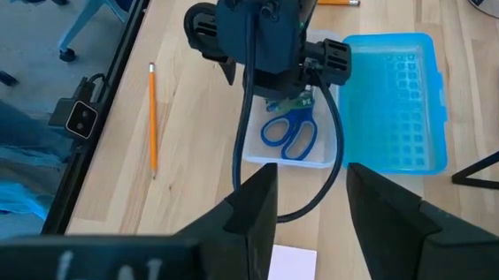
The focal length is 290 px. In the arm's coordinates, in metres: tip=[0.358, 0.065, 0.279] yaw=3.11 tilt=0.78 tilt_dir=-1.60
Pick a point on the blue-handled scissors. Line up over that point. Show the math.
Blue-handled scissors: at (297, 117)
Where the gripper would land: (290, 236)
Error right in the image: about 0.012 m
Error up in the image: about 0.162 m
Image right, in the arm's axes = (cos(yaw), sin(yaw)) = (cos(3.11), sin(3.11)) = (-1.000, 0.032)
Image up, in the arm's axes = (-sin(yaw), cos(yaw)) = (-0.032, -1.000)
Move = error right * image right + error up * image up = 0.012 * (-1.000, 0.032) + 0.162 * (-0.032, -1.000) = (-0.017, -0.162) m
Target = tip + move = (0.358, 0.065) + (-0.017, -0.162) = (0.341, -0.097) m
Length of the move = sqrt((-0.017)^2 + (-0.162)^2) = 0.163 m
Lined up before the move (within 0.02 m)? 0.163 >= 0.02, so no
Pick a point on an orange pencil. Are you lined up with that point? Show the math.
Orange pencil: at (152, 65)
Where the gripper would land: (290, 236)
Error right in the image: about -0.221 m
Error up in the image: about 0.259 m
Image right, in the arm's axes = (cos(yaw), sin(yaw)) = (cos(3.11), sin(3.11)) = (-1.000, 0.032)
Image up, in the arm's axes = (-sin(yaw), cos(yaw)) = (-0.032, -1.000)
Move = error right * image right + error up * image up = -0.221 * (-1.000, 0.032) + 0.259 * (-0.032, -1.000) = (0.213, -0.266) m
Target = tip + move = (0.358, 0.065) + (0.213, -0.266) = (0.571, -0.201) m
Length of the move = sqrt(0.213^2 + (-0.266)^2) = 0.341 m
Lined up (within 0.02 m)? 0.341 >= 0.02, so no
